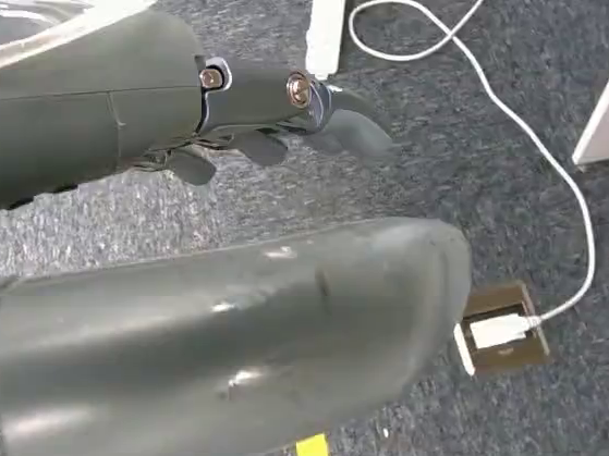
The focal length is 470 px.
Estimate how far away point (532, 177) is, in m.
0.736
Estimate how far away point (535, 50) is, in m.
0.790
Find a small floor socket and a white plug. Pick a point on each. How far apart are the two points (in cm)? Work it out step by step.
Small floor socket: pixel (499, 302), depth ≈ 69.5 cm
White plug: pixel (326, 29), depth ≈ 83.4 cm
Offset across the image ≈ 53.5 cm
Depth offset = 83.4 − 69.5 = 13.9 cm
Total distance = √(offset across the image² + depth offset²) = √(53.5² + 13.9²) = 55.3 cm
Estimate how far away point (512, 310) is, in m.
0.690
